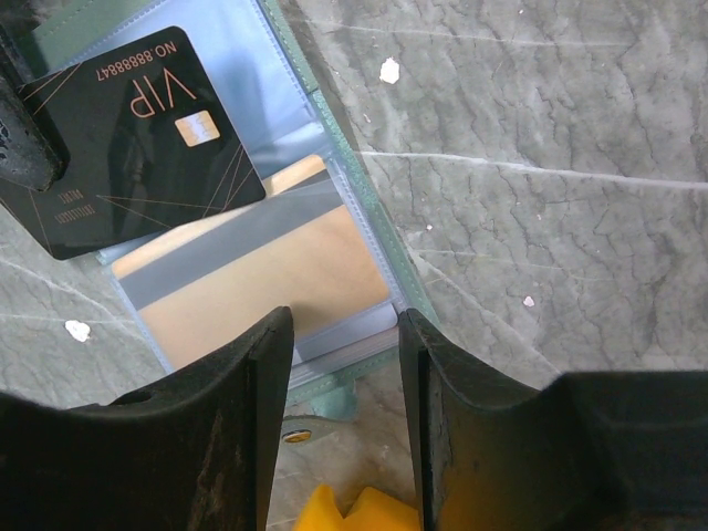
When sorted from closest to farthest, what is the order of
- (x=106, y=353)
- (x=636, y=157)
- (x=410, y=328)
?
(x=410, y=328) < (x=636, y=157) < (x=106, y=353)

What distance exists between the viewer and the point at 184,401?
74mm

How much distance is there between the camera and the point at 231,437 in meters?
0.087

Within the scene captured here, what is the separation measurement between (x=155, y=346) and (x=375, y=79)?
0.404ft

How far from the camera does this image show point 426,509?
10.9 centimetres

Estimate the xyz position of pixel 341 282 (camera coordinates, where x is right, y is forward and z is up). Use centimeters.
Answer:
(-0.7, 14.8, -0.7)

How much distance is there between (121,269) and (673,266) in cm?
20.0

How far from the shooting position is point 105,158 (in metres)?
0.134

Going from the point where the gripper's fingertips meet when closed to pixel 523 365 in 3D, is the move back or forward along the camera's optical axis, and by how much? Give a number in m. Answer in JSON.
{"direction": "forward", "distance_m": 0.023}

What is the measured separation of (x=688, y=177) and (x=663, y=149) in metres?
0.014

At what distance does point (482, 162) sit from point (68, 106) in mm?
131

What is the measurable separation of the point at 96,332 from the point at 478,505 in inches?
6.67

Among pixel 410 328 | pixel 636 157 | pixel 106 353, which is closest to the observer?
pixel 410 328

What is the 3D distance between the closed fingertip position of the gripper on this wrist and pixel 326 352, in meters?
0.019

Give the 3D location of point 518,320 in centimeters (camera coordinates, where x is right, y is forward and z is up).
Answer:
(6.0, 16.7, -2.2)

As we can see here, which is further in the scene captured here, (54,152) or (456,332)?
(456,332)

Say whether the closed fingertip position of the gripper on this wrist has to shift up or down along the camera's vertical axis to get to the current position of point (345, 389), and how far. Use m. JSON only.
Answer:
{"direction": "down", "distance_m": 0.035}

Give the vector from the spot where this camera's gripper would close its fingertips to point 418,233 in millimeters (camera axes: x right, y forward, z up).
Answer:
(24, 11, 27)

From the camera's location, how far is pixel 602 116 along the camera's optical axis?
14.6cm

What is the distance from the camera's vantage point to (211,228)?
0.147 metres

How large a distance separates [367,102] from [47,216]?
0.376 feet

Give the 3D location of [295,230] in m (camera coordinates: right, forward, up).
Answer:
(-0.022, 0.145, 0.011)

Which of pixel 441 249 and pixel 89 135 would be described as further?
pixel 441 249

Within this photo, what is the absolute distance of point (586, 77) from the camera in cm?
14.3

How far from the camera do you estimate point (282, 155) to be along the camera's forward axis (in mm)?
143

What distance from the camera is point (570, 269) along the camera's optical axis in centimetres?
16.1

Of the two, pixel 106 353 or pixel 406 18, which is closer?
pixel 406 18
